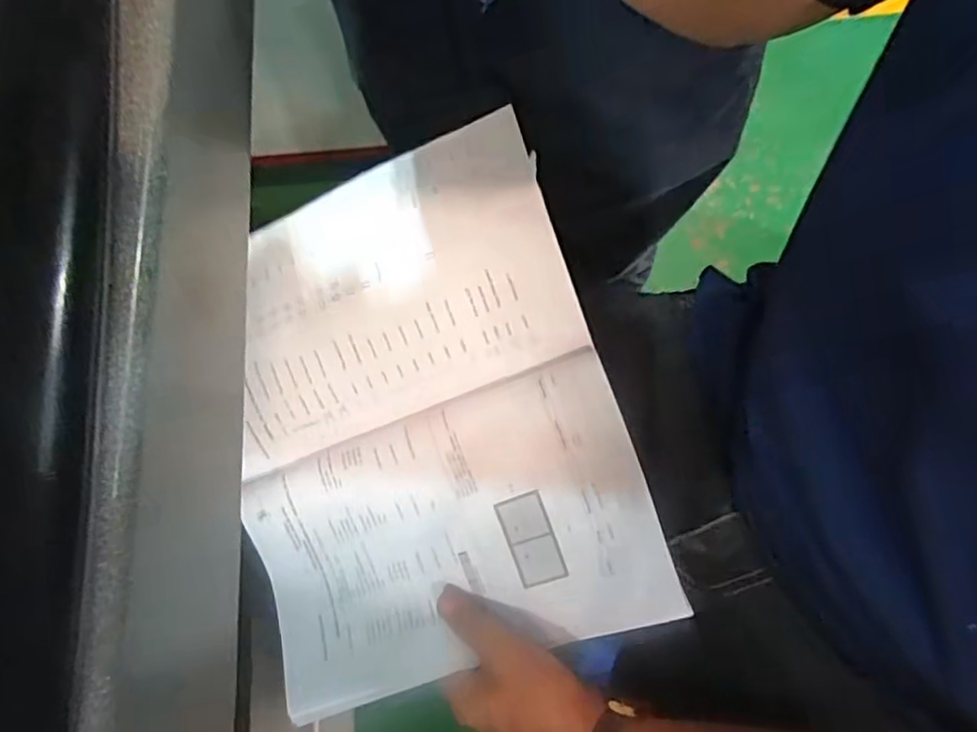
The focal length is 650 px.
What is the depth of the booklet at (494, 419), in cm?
47.2
